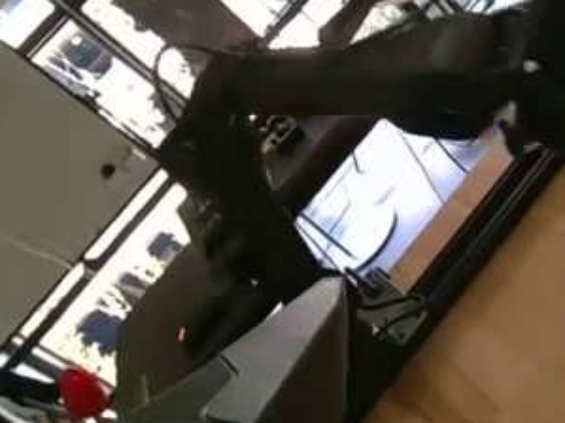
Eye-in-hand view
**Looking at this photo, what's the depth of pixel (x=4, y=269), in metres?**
3.14

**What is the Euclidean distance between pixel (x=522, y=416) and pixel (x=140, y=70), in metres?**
3.31

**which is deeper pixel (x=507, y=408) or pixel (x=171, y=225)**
pixel (x=171, y=225)

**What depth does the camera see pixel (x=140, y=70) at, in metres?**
3.56

